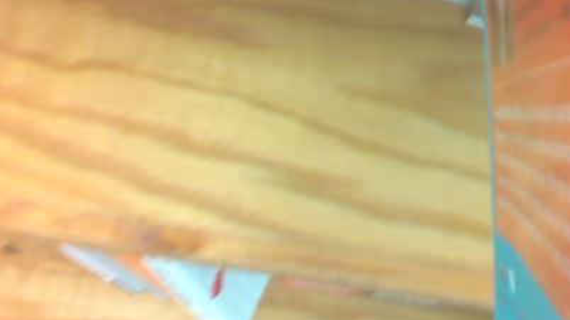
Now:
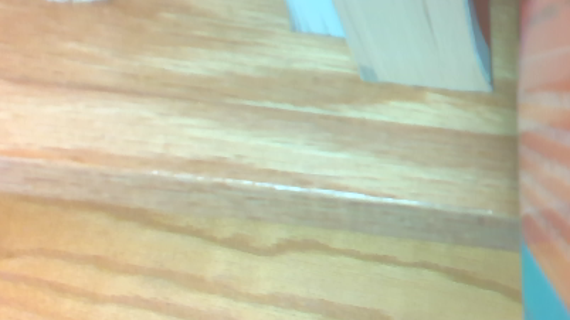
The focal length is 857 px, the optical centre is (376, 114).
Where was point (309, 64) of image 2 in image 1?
out of view
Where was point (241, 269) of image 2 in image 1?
[39, 81]
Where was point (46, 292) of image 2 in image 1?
out of view
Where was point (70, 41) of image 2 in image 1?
out of view
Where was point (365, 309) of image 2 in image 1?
[164, 125]
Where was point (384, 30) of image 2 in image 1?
out of view
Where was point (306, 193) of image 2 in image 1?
out of view
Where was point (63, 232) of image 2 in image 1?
out of view
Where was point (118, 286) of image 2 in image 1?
out of view
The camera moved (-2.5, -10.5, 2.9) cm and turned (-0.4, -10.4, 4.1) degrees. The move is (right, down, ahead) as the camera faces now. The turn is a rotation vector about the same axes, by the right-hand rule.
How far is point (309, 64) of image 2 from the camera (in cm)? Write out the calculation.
In image 1: out of view, so can't triangulate
Depth by eye ≈ 19.0 cm
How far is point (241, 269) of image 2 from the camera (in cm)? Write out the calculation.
In image 1: (39, 81)
Lens distortion: small
Corrected for the turn = (39, 81) rotated by (0.4, 10.4, -4.1) degrees = (207, 94)
Disparity in y = 94 − 269 = -175 px
Pixels from centre = 94 − 114 = -20 px
Depth = (focal length × move down − pixels from centre × move ahead) ÷ disparity = (857 × (-10.5) − (-20) × 2.9) ÷ (-175) = (-8998.5 − (-58)) ÷ (-175) = -8940.5 ÷ (-175) = 51.1 cm
